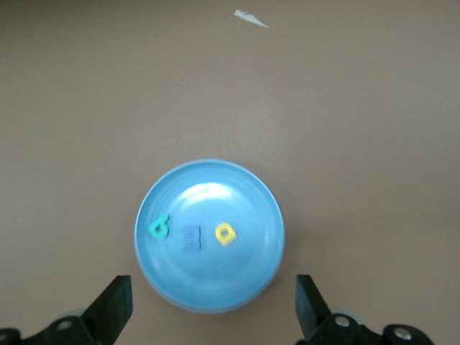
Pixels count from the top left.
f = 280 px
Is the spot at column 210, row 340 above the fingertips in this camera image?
No
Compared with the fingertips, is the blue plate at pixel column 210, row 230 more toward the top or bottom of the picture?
Top
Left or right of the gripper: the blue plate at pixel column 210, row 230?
Left
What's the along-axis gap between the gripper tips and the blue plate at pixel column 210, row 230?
8.6 in
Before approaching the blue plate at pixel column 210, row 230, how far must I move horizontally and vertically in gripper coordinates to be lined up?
Left by 0.8 in; down by 1.3 in
